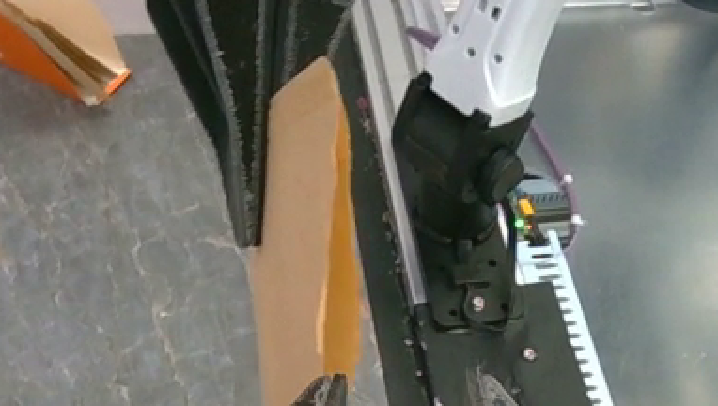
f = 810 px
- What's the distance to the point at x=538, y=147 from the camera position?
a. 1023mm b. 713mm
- b.
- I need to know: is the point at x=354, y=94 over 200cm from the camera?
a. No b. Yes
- a.
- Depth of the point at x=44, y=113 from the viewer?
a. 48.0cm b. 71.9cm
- b.
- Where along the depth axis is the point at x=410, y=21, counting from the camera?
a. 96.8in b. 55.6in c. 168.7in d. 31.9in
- d.
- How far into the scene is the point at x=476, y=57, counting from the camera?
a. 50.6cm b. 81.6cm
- a.
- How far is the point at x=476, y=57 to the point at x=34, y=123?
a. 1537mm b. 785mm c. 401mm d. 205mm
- c.
